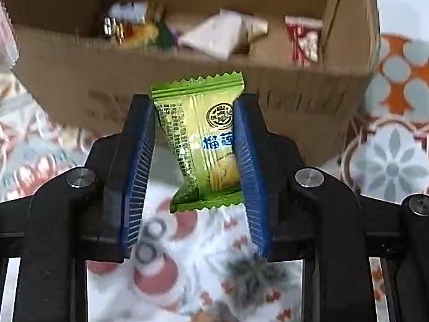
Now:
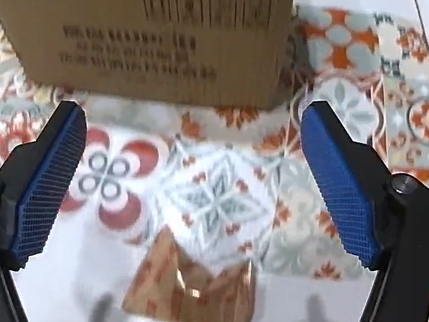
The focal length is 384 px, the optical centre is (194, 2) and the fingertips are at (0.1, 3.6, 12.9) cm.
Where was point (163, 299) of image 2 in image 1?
out of view
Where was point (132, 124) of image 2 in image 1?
[168, 177]
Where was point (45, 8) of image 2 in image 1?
[66, 70]
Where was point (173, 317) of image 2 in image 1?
out of view
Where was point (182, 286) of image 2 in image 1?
out of view
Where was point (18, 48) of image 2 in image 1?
[37, 96]
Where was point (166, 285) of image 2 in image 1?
out of view
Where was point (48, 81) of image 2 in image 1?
[73, 123]
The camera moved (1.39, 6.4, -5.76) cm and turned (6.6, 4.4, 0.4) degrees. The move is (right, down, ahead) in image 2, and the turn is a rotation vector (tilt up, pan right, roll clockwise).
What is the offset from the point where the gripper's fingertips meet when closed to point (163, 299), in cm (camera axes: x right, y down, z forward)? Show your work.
Match in image 1: out of view, so can't triangulate
Depth ≈ 18.0 cm
Right of the camera ≈ -1.9 cm
Down from the camera ≈ 17.9 cm
From the fingertips = (right, down, depth) - fingertips = (-1.9, 17.9, 18.0) - (0.1, 3.6, 12.9) = (-2.0, 14.3, 5.1) cm
Between the fingers? no
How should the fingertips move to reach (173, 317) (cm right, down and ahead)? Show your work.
Match in image 1: out of view, so can't triangulate
Depth ≈ 17.5 cm
Right of the camera ≈ -1.3 cm
Down from the camera ≈ 19.2 cm
From the fingertips = (right, down, depth) - fingertips = (-1.3, 19.2, 17.5) - (0.1, 3.6, 12.9) = (-1.4, 15.6, 4.6) cm
Between the fingers? no
